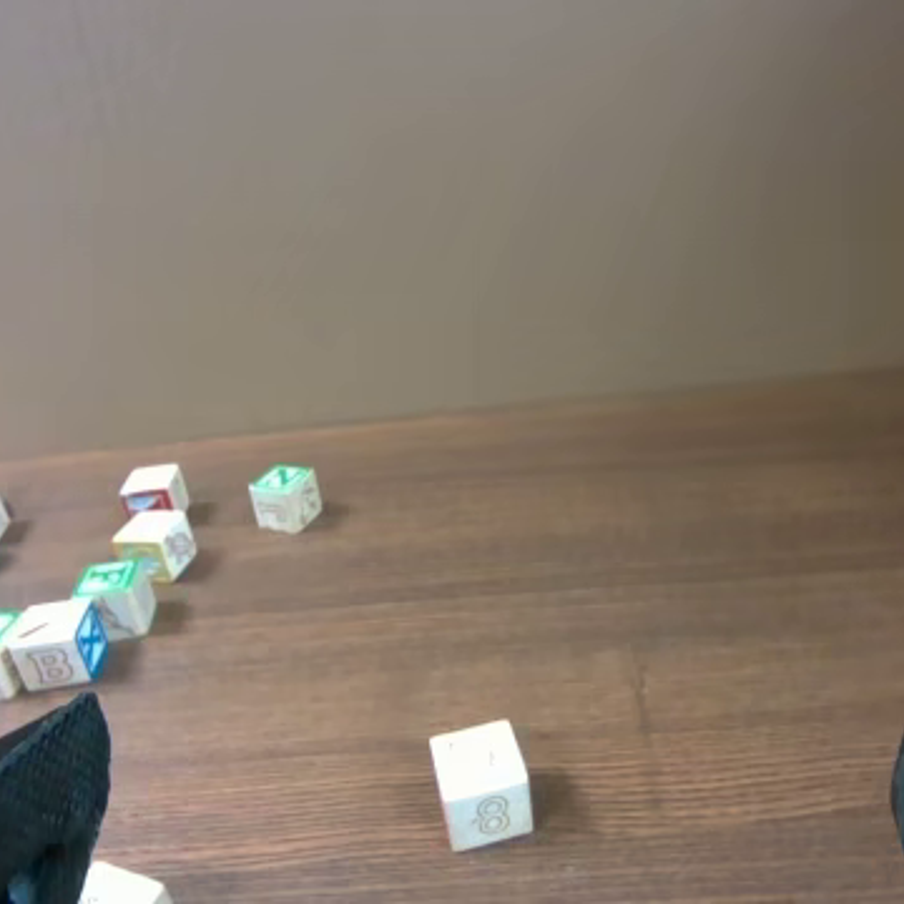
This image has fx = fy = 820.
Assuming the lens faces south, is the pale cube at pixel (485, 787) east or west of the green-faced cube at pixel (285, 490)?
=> west
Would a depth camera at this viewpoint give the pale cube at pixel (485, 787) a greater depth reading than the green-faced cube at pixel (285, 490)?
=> no
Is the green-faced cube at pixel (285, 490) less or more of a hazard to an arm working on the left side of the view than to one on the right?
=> more
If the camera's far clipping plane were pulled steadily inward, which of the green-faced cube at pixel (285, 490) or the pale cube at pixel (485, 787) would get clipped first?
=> the green-faced cube
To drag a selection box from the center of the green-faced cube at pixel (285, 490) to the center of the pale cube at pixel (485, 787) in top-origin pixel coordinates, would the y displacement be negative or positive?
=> positive
